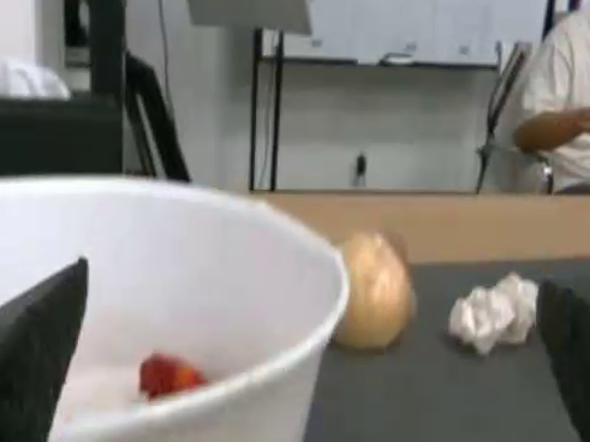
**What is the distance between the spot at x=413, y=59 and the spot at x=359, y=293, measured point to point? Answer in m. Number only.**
2.806

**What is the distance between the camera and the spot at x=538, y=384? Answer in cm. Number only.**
40.8

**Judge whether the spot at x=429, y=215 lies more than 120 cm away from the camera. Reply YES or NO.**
NO.

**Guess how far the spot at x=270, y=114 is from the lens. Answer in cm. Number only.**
300.2

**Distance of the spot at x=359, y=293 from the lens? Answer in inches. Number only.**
16.5

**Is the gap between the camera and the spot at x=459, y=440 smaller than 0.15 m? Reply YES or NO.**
NO.

